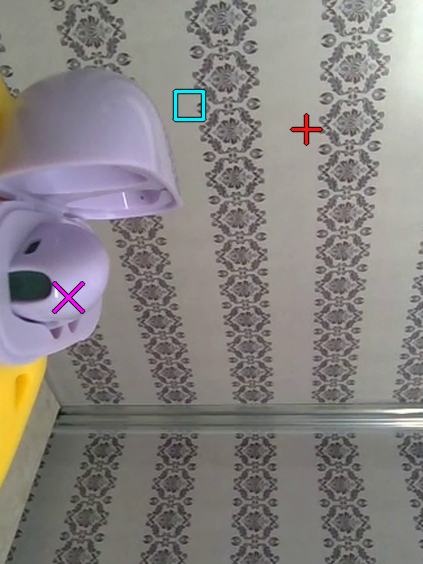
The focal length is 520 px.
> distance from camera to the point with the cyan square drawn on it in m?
Approximately 0.571 m.
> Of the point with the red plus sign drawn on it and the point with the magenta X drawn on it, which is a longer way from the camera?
The point with the red plus sign drawn on it lies farther out.
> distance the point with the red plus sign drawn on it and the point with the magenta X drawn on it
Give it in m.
roughly 0.561 m
